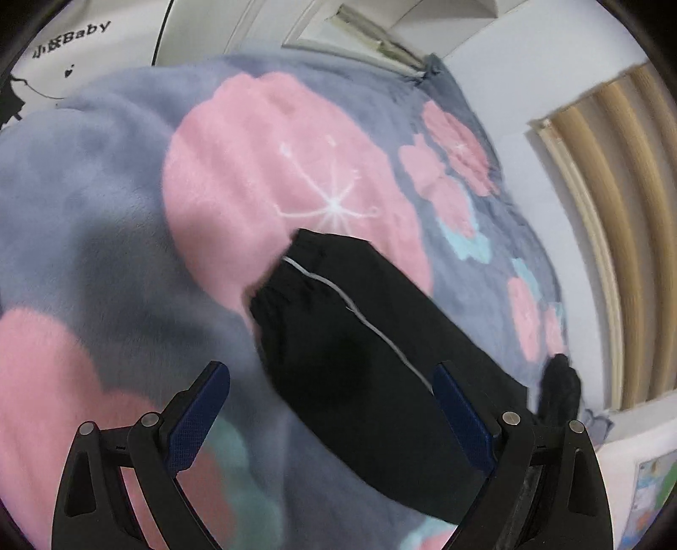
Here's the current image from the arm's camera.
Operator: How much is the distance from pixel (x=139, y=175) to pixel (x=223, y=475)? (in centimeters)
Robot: 18.1 centimetres.
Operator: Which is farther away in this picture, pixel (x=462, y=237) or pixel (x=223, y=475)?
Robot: Pixel (x=462, y=237).
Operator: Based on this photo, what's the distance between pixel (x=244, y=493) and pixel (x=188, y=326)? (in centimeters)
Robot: 10.0 centimetres.
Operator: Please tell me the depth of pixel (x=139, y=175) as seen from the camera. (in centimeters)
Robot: 11.7 centimetres.
